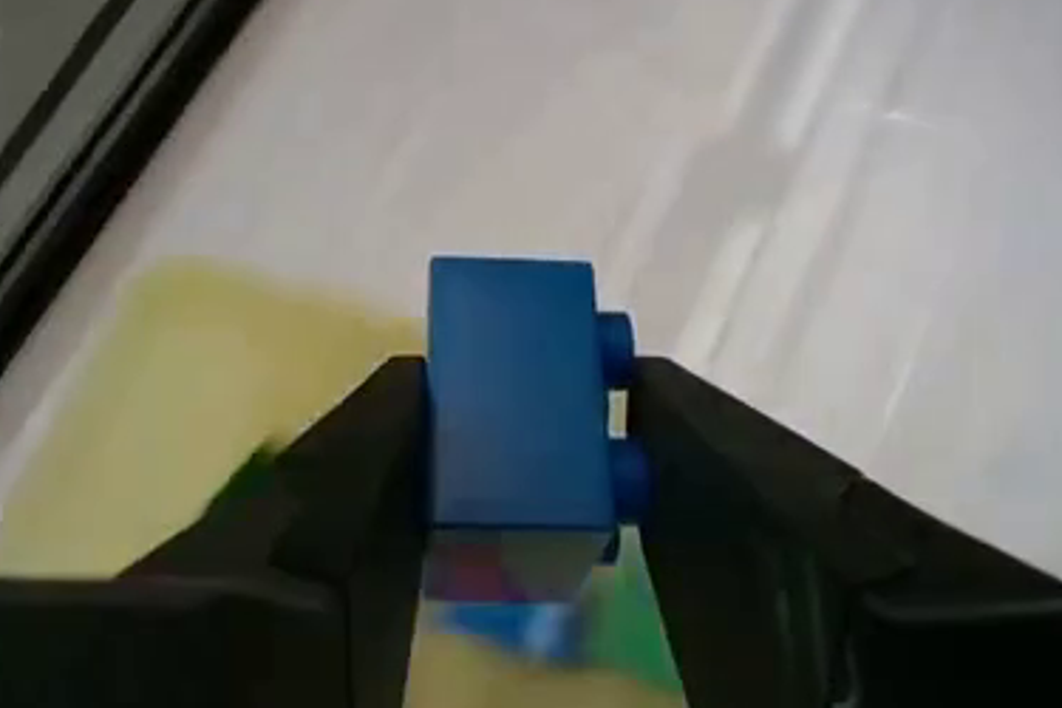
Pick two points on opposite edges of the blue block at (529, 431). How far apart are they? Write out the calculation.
Physical size ≈ 3.8 cm
Endpoints: (529, 261), (529, 598)
Apparent size = 598 - 261 = 337 px
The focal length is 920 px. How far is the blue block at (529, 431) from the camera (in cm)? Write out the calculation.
Distance from the camera = focal length × physical size / apparent size = 920 × 3.8 / 337 = 10.4 cm
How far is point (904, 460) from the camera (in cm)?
23.3
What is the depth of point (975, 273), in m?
0.247
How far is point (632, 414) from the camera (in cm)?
9.9
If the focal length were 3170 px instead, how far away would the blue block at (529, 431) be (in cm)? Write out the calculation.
Distance from the camera = focal length × physical size / apparent size = 3170 × 3.8 / 337 = 35.7 cm
